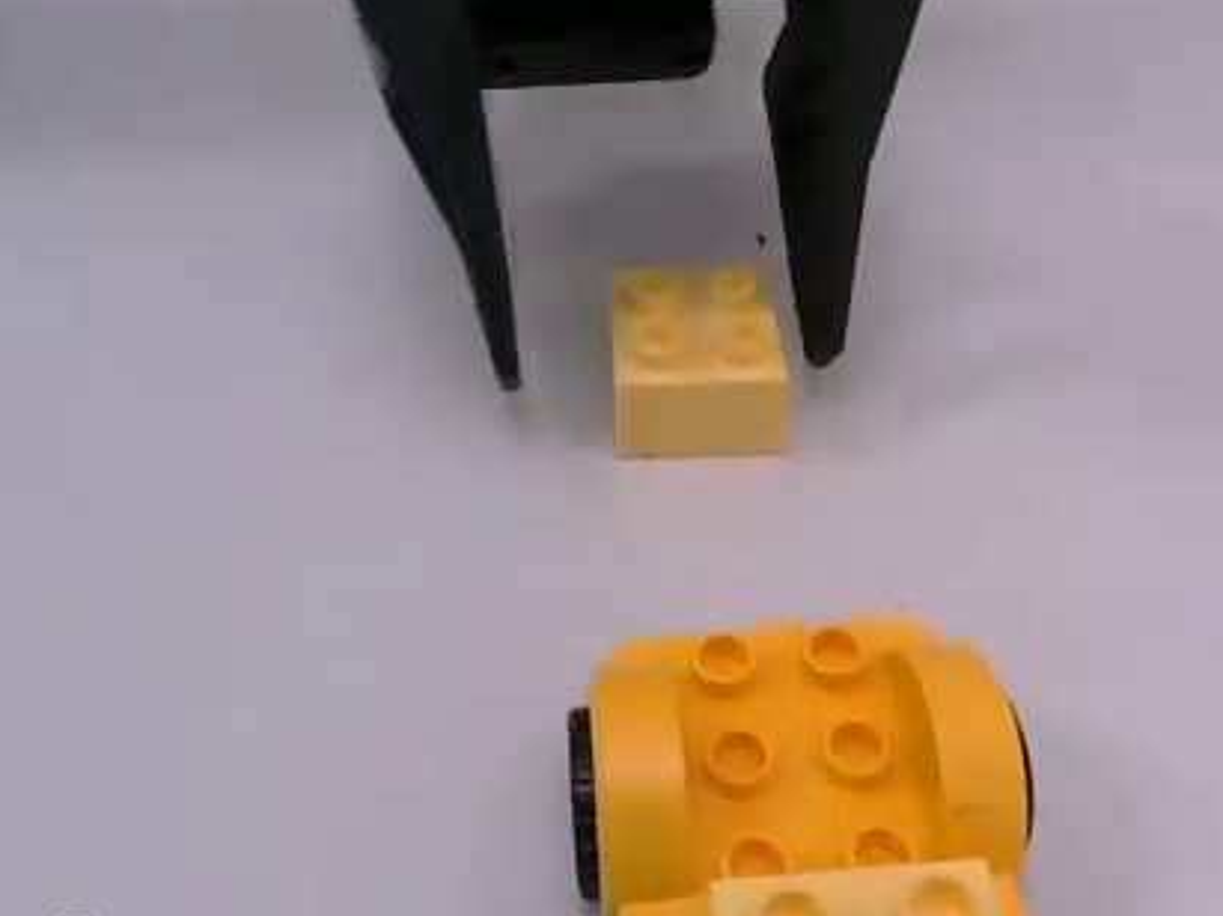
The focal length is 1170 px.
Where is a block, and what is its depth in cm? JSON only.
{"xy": [697, 334], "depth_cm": 21.9}
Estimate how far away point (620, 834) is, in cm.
14.3
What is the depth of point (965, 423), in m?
0.23
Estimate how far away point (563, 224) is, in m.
0.28
